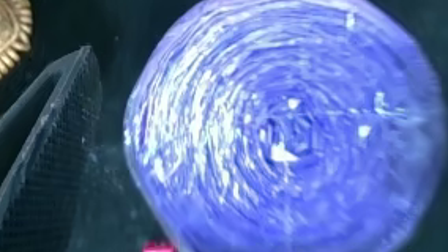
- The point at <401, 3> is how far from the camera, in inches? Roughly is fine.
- 8 inches.
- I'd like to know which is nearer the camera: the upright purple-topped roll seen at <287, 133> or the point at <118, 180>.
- The upright purple-topped roll seen at <287, 133>.
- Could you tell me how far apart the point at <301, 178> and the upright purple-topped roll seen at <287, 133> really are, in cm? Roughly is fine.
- 1 centimetre.
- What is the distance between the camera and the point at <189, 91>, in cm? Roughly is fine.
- 10 centimetres.
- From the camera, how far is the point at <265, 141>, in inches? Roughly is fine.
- 4 inches.
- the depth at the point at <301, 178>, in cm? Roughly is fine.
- 10 centimetres.
